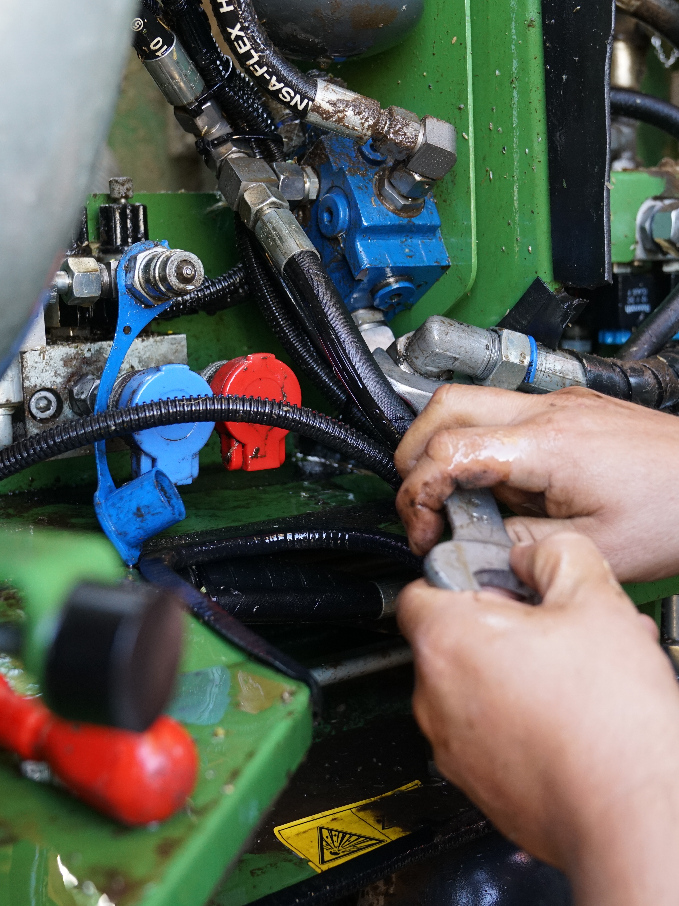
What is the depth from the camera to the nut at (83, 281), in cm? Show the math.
Edges: (57, 284), (109, 284)
True span across the line of sight: about 2.9 cm
Span in the image = 109 - 57 = 52 px
Focal length: about 1230 px
Depth = focal length * true span / span in the image = 1230 * 2.9 / 52 = 68.6 cm
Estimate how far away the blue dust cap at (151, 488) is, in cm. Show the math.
Edges: (155, 241), (130, 565)
True span across the line of sight: about 16.6 cm
Span in the image = sqrt((155 - 130)^2 + (565 - 241)^2) = 325 px
Depth = focal length * true span / span in the image = 1230 * 16.6 / 325 = 62.8 cm
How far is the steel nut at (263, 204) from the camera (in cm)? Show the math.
Edges: (235, 210), (278, 189)
True span across the line of sight: about 2.5 cm
Span in the image = sqrt((278 - 235)^2 + (210 - 189)^2) = 48 px
Depth = focal length * true span / span in the image = 1230 * 2.5 / 48 = 64.1 cm
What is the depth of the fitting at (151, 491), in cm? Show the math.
Edges: (153, 241), (129, 564)
True span across the line of sight: about 16.6 cm
Span in the image = sqrt((153 - 129)^2 + (564 - 241)^2) = 324 px
Depth = focal length * true span / span in the image = 1230 * 16.6 / 324 = 63.0 cm
